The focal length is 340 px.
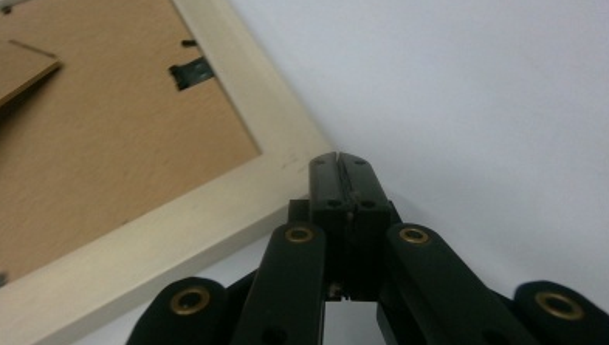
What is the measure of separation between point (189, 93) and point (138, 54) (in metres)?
0.042

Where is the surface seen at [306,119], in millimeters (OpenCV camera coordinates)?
(1, -24, 150)

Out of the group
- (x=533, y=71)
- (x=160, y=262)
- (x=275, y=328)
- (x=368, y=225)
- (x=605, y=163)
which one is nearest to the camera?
(x=275, y=328)

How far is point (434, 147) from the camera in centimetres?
14.8

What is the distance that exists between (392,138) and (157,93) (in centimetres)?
12.1

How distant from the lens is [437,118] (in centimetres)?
15.5

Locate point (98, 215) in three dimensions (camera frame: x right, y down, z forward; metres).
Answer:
(-0.082, 0.017, 0.133)

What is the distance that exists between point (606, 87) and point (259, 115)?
0.165 m

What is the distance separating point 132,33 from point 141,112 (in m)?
0.055

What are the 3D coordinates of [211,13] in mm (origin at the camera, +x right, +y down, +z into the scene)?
(-54, -92, 192)

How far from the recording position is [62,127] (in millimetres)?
168

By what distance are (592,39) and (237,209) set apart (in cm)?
19.8

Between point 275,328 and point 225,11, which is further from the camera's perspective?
point 225,11

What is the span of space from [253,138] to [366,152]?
51mm

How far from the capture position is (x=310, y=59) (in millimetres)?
174

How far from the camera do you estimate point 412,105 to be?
158 mm

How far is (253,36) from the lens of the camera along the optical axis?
183 mm

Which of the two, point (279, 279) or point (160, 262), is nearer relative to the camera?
point (279, 279)

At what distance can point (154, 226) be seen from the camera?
0.124 metres

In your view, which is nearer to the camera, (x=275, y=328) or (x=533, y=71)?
(x=275, y=328)

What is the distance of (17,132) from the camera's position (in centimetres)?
16.8

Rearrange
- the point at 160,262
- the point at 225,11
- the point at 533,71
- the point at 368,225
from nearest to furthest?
the point at 368,225 < the point at 160,262 < the point at 533,71 < the point at 225,11

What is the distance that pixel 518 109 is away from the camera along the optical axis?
155 millimetres
